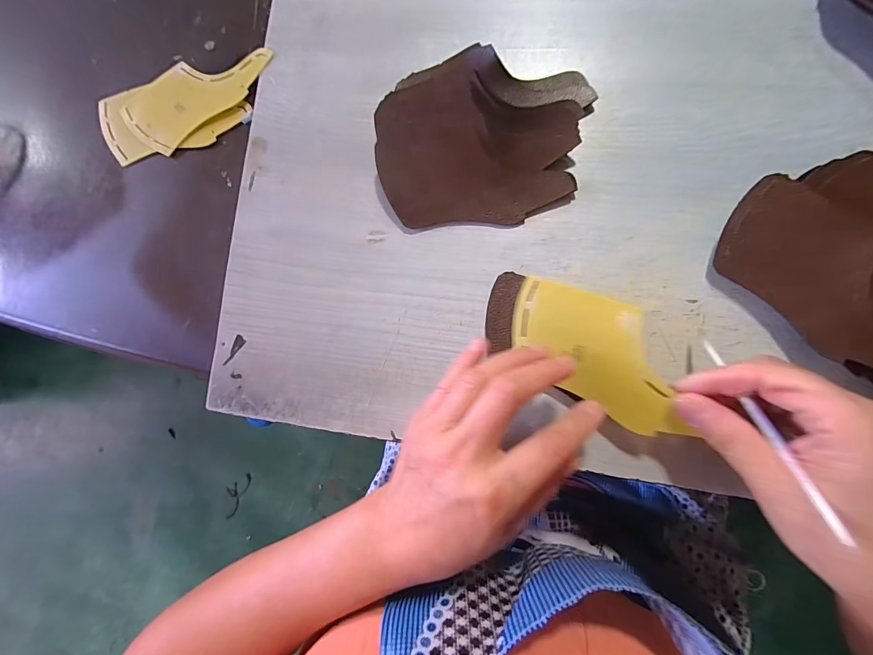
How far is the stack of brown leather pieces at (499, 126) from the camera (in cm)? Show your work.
Edges: (375, 111), (591, 110)
Real span: about 16.3 cm
Span in pixels = sqrt((591 - 375)^2 + (111 - 110)^2) = 216 px
Focal length: about 370 px
Distance = focal length * real span / span in pixels = 370 * 16.3 / 216 = 27.9 cm
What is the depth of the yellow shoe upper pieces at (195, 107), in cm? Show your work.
Edges: (97, 103), (273, 57)
Real span: about 16.3 cm
Span in pixels = sqrt((273 - 97)^2 + (103 - 57)^2) = 182 px
Distance = focal length * real span / span in pixels = 370 * 16.3 / 182 = 33.1 cm
